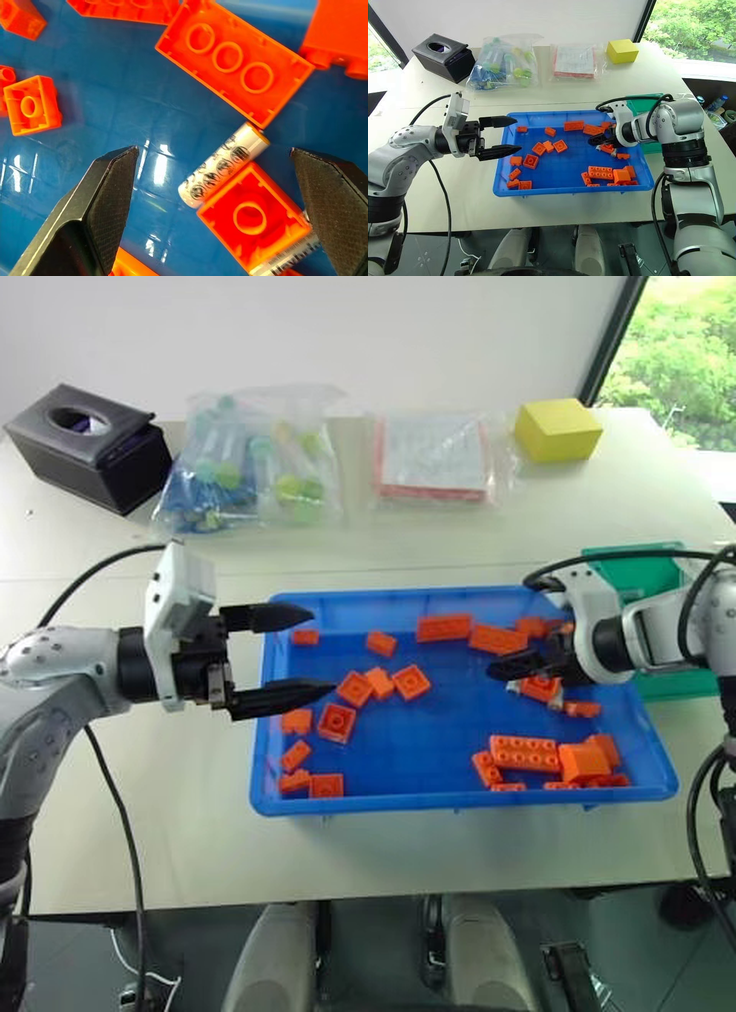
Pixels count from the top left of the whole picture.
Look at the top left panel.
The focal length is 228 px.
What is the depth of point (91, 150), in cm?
14.1
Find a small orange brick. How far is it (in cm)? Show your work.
Location: (252, 216)
Edge pixels: (224, 184), (282, 250)
Apparent size = sqrt((282 - 224)^2 + (250 - 184)^2) = 88 px
True size ≈ 3.6 cm
Distance = focal length * true size / apparent size = 228 * 3.6 / 88 = 9.3 cm
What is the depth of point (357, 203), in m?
0.063
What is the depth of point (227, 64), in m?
0.100
